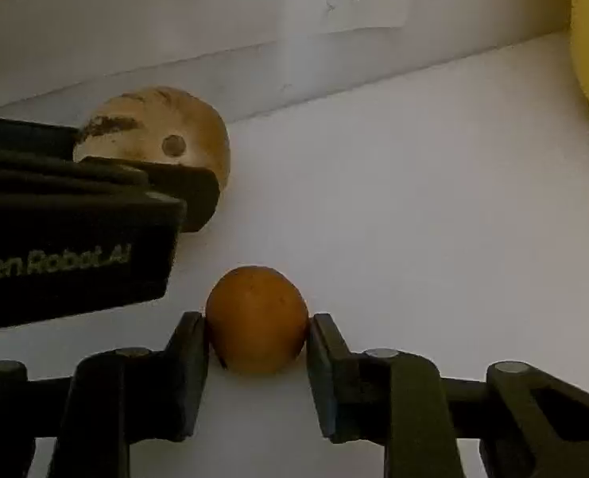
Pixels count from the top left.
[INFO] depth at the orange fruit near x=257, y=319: 141 mm
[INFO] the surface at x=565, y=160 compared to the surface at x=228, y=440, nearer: the surface at x=228, y=440
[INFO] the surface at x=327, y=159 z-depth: 232 mm
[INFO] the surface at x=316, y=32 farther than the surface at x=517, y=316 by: 40 mm
